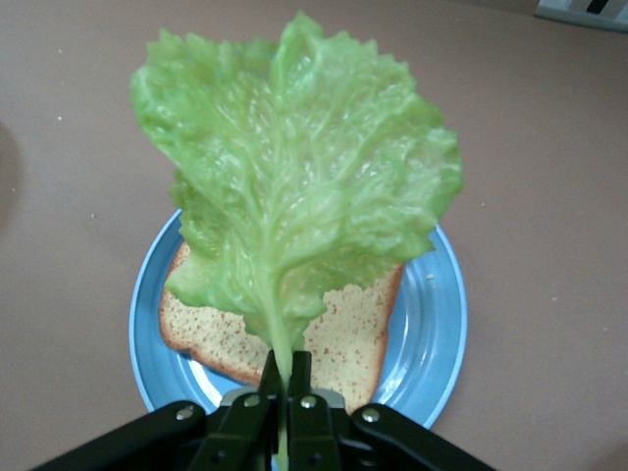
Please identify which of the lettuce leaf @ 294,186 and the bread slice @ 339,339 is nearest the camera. lettuce leaf
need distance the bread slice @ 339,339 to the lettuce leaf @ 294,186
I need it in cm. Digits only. 11.8
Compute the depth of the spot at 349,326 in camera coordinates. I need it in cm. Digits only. 21.5
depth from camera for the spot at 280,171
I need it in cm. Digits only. 12.3
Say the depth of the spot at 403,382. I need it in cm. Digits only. 21.7
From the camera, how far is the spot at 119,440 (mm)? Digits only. 99
